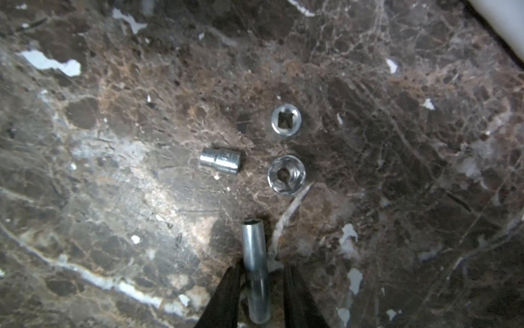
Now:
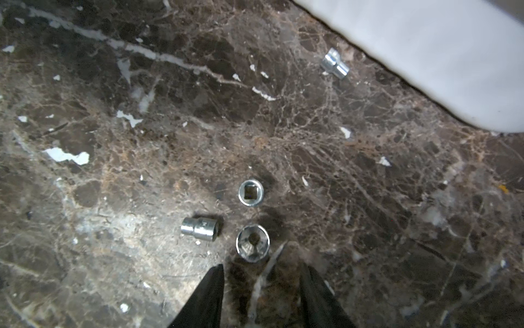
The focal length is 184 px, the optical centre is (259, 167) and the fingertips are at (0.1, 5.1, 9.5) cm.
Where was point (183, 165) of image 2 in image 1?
[200, 88]
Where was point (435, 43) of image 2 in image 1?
out of view
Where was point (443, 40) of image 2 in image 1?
out of view
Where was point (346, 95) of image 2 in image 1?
[399, 20]
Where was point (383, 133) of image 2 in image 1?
[433, 71]
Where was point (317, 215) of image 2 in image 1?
[349, 158]
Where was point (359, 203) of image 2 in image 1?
[395, 148]
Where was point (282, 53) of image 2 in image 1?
out of view
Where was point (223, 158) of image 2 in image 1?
[248, 84]
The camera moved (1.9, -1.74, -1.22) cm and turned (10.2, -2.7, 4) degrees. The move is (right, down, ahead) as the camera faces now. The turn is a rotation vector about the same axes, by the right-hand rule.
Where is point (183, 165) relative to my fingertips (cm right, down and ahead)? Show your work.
Same point in image 1: (200, 88)
Lens distortion: small, but non-square pixels can throw off triangulation
Estimated depth ≈ 11.5 cm
Right of the camera = (x - centre x) · depth / focal length = (183 - 259) · 11.5 / 184 = -4.8 cm
Down from the camera = (y - centre y) · depth / focal length = (165 - 167) · 11.5 / 184 = -0.1 cm
From the fingertips = (right, down, depth) - fingertips = (-4.8, -0.1, 11.5) - (0.1, 5.1, 9.5) = (-4.9, -5.2, 2.0) cm
Would closing now pinch that exact spot? no
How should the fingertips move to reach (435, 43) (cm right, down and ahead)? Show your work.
Same point in image 1: out of view, so can't triangulate
Estimated depth ≈ 8.6 cm
Right of the camera ≈ 8.2 cm
Down from the camera ≈ -5.4 cm
From the fingertips = (right, down, depth) - fingertips = (8.2, -5.4, 8.6) - (0.1, 5.1, 9.5) = (8.1, -10.5, -0.9) cm
Would closing now pinch that exact spot? no
